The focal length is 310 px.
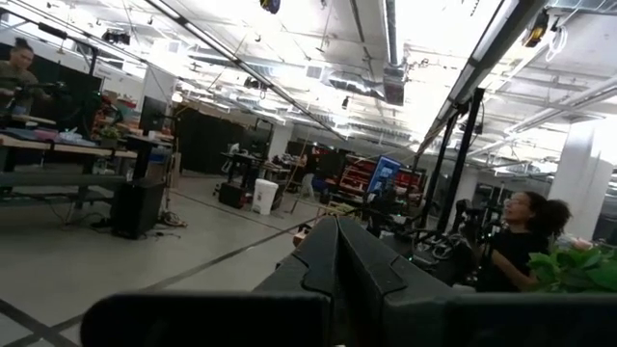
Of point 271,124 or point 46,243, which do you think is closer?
point 46,243

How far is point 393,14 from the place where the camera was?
3.030 meters

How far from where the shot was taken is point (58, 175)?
9.438 feet

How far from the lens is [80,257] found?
2550mm

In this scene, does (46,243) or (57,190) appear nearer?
(46,243)

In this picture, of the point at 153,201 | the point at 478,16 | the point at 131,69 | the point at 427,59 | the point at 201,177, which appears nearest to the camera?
the point at 478,16

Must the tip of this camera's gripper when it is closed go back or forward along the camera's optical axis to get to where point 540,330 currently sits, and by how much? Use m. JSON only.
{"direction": "back", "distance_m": 0.074}

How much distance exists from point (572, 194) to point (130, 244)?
5.320 m

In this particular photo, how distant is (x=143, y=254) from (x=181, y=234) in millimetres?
780

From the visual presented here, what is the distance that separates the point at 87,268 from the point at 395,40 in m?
3.679

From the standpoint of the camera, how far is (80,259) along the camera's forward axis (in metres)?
2.533

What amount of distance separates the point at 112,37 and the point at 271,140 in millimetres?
3161

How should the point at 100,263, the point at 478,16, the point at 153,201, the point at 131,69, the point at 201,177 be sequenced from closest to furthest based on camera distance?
the point at 100,263 < the point at 478,16 < the point at 153,201 < the point at 131,69 < the point at 201,177

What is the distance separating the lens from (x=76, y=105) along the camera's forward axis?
317.2 centimetres

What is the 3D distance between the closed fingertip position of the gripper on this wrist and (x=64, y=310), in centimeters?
250.3

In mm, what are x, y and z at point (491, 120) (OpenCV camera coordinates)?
(2861, -870, 4903)

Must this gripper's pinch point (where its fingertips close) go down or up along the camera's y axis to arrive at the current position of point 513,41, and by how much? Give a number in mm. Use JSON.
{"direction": "up", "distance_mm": 921}

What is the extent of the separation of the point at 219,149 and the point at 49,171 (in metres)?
3.167

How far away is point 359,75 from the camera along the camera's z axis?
17.263 feet

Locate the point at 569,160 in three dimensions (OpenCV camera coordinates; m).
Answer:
(3.487, -0.208, 4.153)

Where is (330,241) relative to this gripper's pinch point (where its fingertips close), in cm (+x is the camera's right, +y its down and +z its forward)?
(-0.5, -0.2, -2.7)

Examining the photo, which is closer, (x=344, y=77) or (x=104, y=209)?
(x=104, y=209)

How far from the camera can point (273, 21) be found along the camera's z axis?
4368mm

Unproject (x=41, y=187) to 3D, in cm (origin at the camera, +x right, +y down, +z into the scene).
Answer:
(-265.3, 11.4, 304.7)

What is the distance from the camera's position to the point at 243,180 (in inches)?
227.36

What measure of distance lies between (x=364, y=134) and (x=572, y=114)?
2.911 meters

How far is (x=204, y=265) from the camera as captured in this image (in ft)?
9.955
